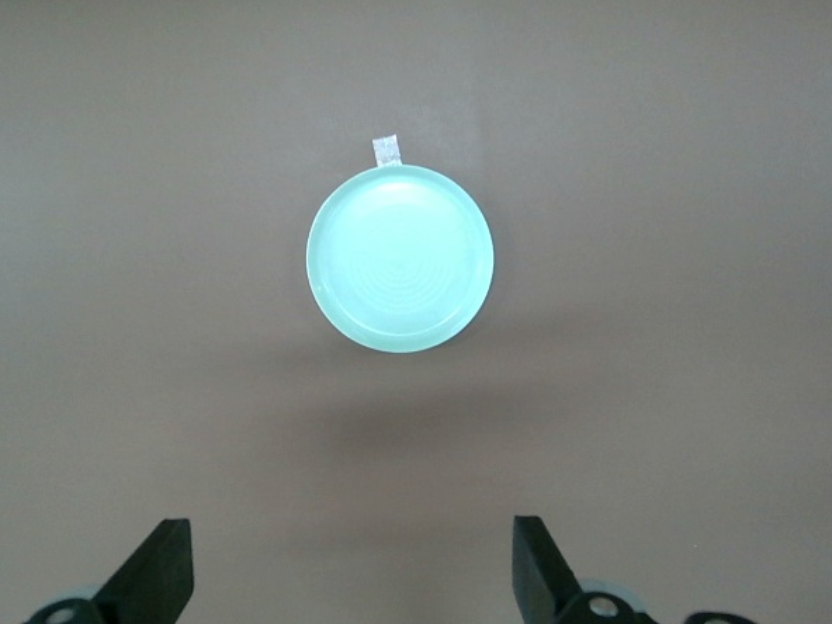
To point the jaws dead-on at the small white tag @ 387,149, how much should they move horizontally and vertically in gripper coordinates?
right by 1.0 cm, then up by 19.8 cm

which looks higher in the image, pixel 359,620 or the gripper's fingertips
the gripper's fingertips

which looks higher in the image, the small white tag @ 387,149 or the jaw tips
the small white tag @ 387,149

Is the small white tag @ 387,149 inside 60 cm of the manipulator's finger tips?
yep

